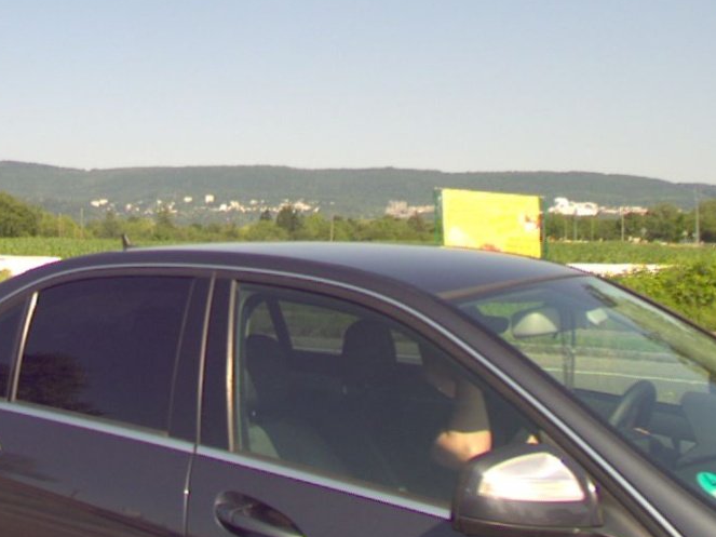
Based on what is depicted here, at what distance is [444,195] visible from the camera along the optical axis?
2586 centimetres

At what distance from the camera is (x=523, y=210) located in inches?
1077

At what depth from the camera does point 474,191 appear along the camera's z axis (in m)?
26.4

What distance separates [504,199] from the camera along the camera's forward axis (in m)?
27.0
